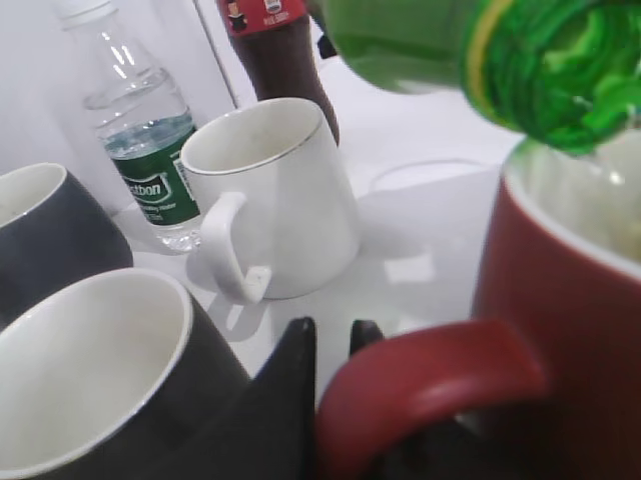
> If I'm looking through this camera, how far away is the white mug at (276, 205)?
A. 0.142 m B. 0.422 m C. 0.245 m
C
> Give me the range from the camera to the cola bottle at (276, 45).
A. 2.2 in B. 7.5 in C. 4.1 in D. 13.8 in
D
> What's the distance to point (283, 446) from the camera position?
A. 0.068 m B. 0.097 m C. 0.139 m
A
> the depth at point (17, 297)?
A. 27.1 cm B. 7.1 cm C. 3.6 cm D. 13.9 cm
A
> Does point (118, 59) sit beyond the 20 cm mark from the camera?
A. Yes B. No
A
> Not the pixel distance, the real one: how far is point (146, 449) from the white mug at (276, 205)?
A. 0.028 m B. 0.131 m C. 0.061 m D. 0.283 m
B
